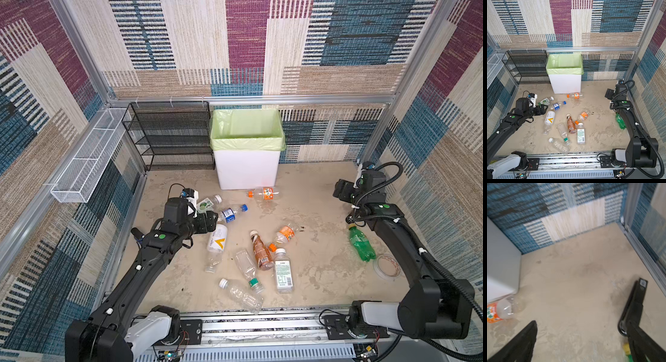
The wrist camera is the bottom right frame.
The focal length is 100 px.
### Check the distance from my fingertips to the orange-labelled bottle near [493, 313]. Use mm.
336

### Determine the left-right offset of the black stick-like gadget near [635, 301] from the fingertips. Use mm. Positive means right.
130

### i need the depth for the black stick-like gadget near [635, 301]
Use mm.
244

